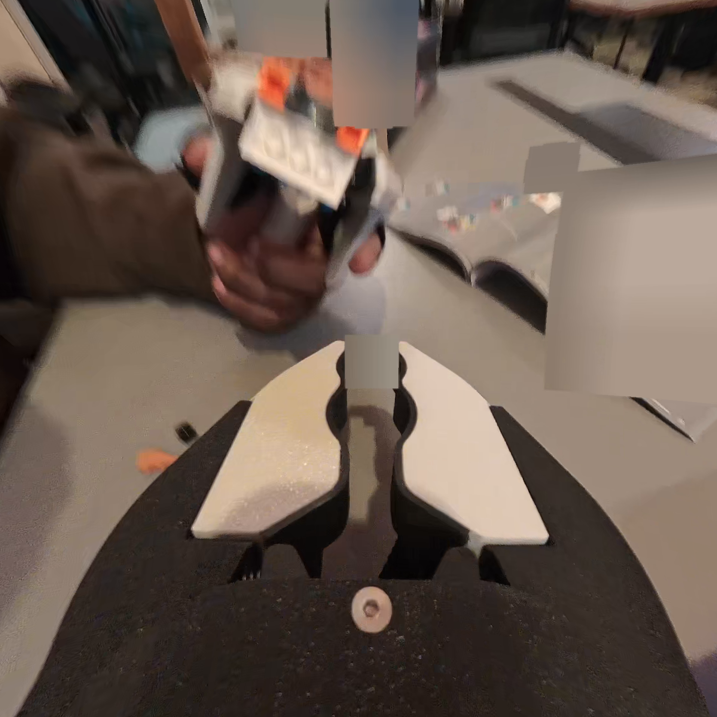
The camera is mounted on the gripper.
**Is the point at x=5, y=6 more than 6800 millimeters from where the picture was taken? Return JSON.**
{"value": false}

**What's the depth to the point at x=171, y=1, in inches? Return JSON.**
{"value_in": 83.2}

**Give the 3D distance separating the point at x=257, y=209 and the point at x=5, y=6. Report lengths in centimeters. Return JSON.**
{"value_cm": 440.6}

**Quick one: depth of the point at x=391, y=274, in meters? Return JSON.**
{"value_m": 0.296}

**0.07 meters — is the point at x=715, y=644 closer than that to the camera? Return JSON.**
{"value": false}

